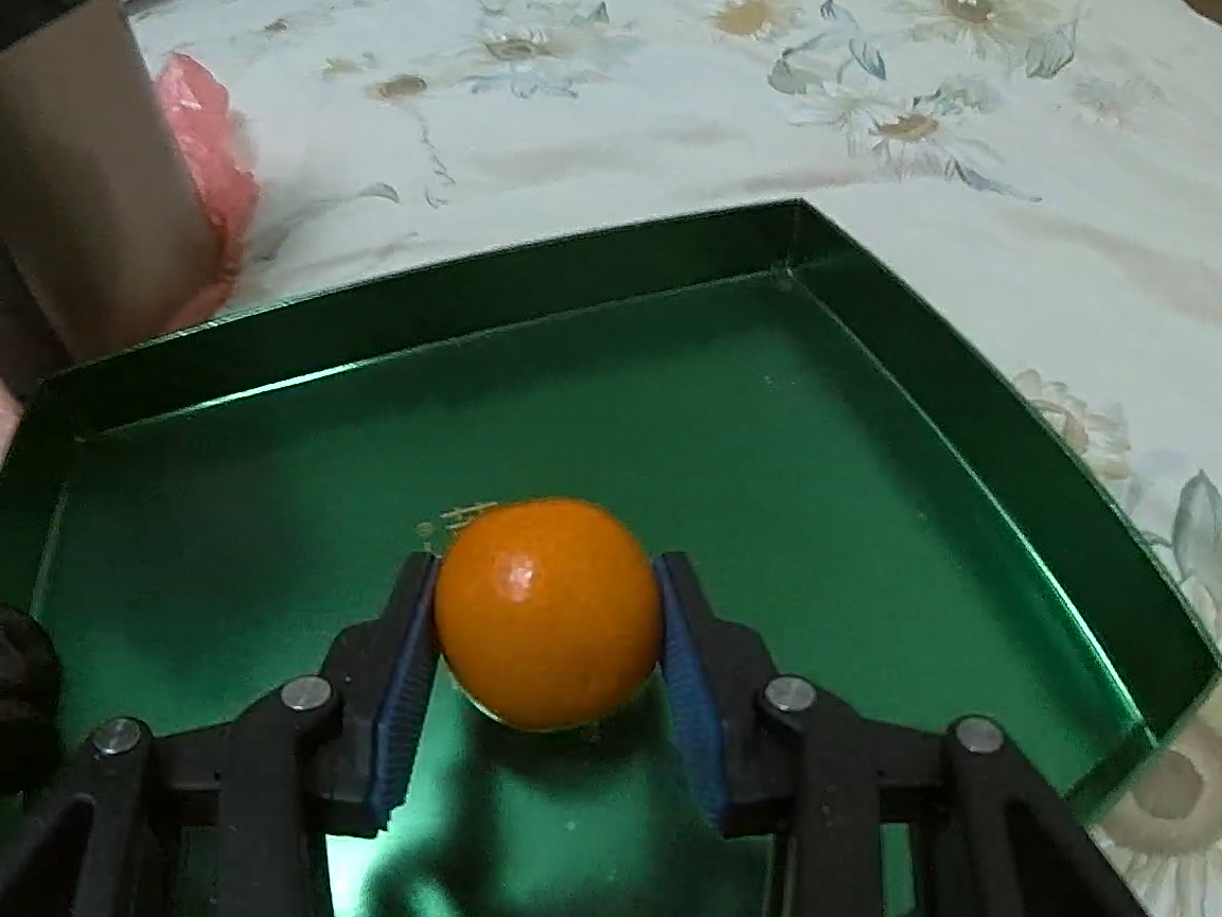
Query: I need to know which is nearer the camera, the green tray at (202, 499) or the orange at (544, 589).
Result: orange
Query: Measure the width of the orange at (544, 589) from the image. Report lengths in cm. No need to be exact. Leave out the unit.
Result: 4
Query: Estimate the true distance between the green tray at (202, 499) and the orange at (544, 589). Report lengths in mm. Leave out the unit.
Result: 137
